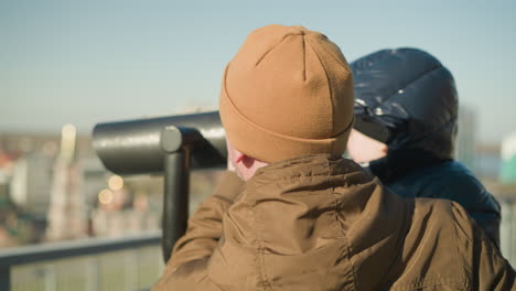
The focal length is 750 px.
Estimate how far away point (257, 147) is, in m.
1.195
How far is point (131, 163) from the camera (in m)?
1.591
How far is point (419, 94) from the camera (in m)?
1.507
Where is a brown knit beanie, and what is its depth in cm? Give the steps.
Position in the image: (287, 95)
Opposite edges: (275, 161), (299, 27)
Size in pixels = sqrt((299 - 275)^2 + (161 - 27)^2) = 136 px
Actual size ≈ 21.4 cm
Distance from the camera = focal length * actual size / size in pixels = 750 * 21.4 / 136 = 118.0 cm
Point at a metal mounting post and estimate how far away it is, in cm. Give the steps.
Position in the image: (175, 183)
Opposite edges: (168, 260), (180, 128)
Size in pixels = sqrt((180 - 168)^2 + (260 - 128)^2) = 133 px
Actual size ≈ 26.5 cm
Distance from the camera = focal length * actual size / size in pixels = 750 * 26.5 / 133 = 149.4 cm
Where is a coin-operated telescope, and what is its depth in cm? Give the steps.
Position in the image: (164, 158)
Opposite edges: (98, 124), (221, 166)
Size in pixels = sqrt((221 - 98)^2 + (166 - 124)^2) = 130 px
Actual size ≈ 26.9 cm
Distance from the camera = focal length * actual size / size in pixels = 750 * 26.9 / 130 = 155.2 cm
